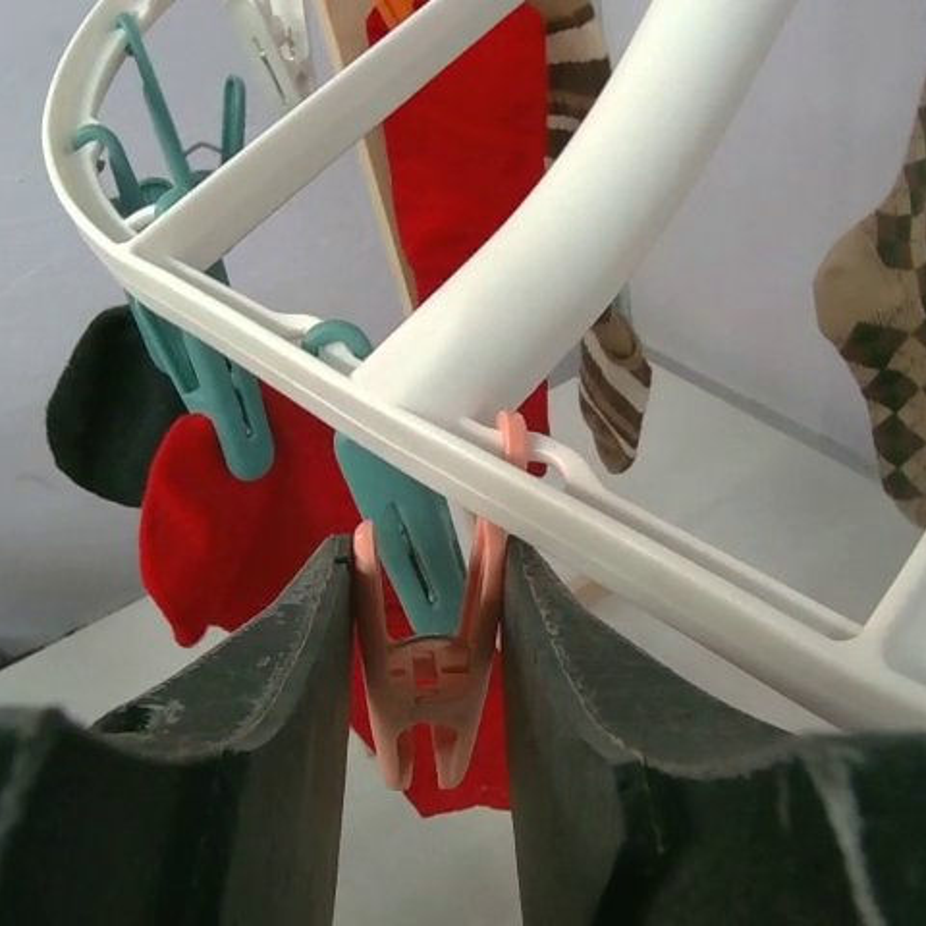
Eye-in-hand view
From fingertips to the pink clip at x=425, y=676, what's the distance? ~23 mm
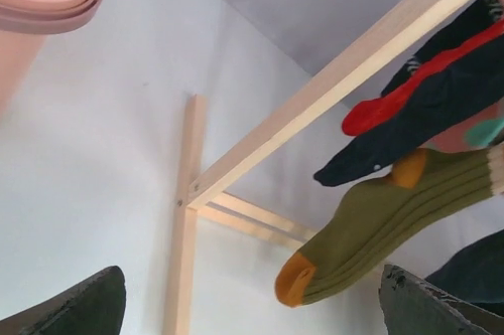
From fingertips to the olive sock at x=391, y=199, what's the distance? ~222 mm
